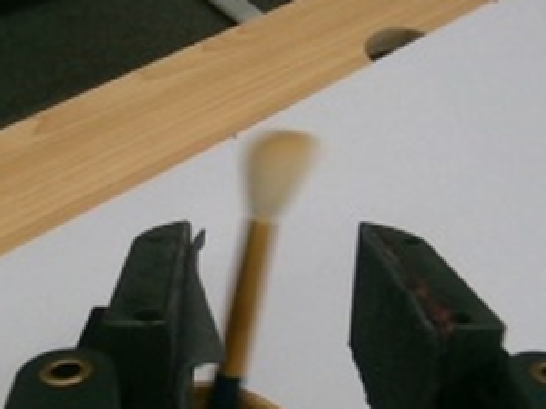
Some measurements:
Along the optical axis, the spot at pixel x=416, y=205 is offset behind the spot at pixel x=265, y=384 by 6.3 centimetres.
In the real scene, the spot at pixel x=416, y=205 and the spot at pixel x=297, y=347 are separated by 9.4 centimetres, point to point.
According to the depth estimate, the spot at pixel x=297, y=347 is 24.1 centimetres from the camera.
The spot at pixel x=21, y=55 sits 148.8 centimetres from the camera.
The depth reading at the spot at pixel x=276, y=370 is 23.4 centimetres.
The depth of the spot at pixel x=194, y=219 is 28.0 centimetres.
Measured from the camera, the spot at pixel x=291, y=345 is 24.2 centimetres away.
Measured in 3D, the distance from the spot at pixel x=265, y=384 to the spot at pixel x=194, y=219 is 8.6 centimetres.
